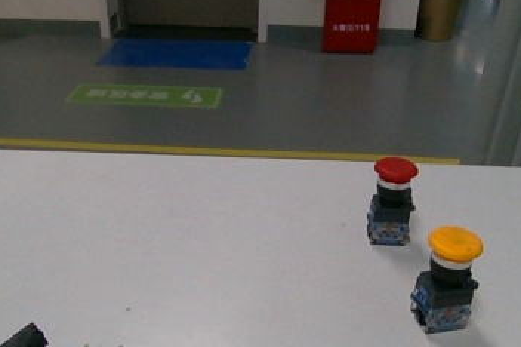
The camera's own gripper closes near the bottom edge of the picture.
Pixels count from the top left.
(1) Is the red-capped button positioned less than 0.22 m from the arm's fingertips? Return a boolean.
Solution: False
(2) side-to-side offset of the yellow cap from fingertips
Report lengths in metres.
Solution: Right 0.148 m.
(3) How far forward of the tool tip is the yellow cap, along the tool axis? Report lengths in metres.
Solution: Approx. 0.268 m.
